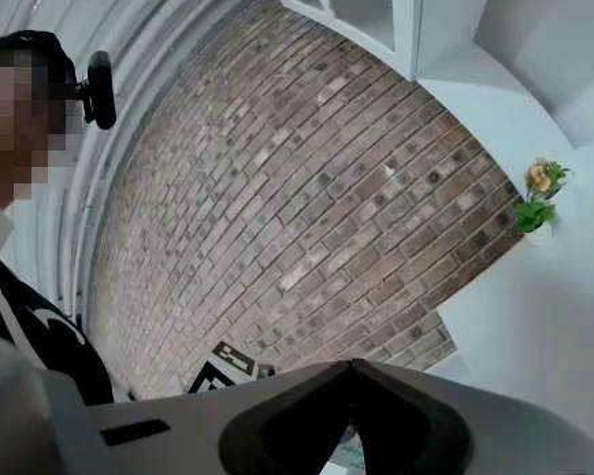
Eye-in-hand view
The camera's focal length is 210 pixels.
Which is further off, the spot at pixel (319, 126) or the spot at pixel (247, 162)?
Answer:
spot at pixel (247, 162)
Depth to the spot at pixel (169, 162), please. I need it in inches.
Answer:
40.6
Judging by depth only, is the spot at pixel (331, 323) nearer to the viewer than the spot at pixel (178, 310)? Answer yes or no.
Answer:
Yes
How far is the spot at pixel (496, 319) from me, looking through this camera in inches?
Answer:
8.9
